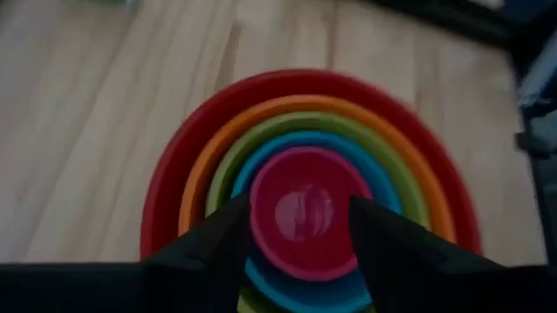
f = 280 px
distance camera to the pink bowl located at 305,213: 0.257 m
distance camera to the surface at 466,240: 0.225 m
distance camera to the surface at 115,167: 0.279 m
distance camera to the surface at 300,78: 0.229 m
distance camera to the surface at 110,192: 0.270 m
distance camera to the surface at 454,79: 0.434 m
